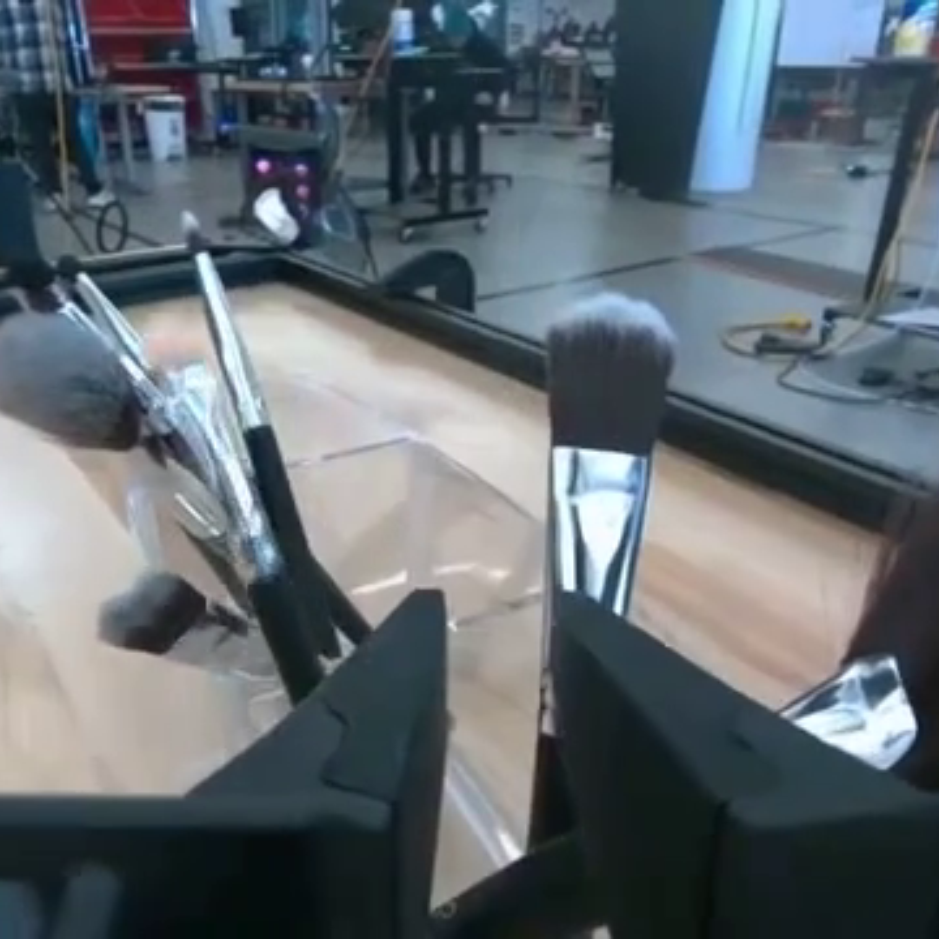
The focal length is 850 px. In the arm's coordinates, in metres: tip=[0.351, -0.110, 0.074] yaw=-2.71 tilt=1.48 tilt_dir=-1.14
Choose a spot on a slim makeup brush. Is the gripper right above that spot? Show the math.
Slim makeup brush: pixel (609, 340)
Where the gripper would land: below the image
Gap right in the image ≈ 0.018 m
Gap up in the image ≈ 0.040 m
Image right, in the arm's axes = (cos(yaw), sin(yaw)) = (cos(-2.71), sin(-2.71)) = (-0.908, -0.418)
Image up, in the arm's axes = (-sin(yaw), cos(yaw)) = (0.418, -0.908)
Move = gap right * image right + gap up * image up = 0.018 * (-0.908, -0.418) + 0.040 * (0.418, -0.908) = (0.000, -0.044) m
Goal = tip + move = (0.351, -0.110) + (0.000, -0.044) = (0.351, -0.154) m
Distance to move = sqrt(0.000^2 + (-0.044)^2) = 0.044 m
Lined up (within 0.02 m)? 0.044 >= 0.02, so no
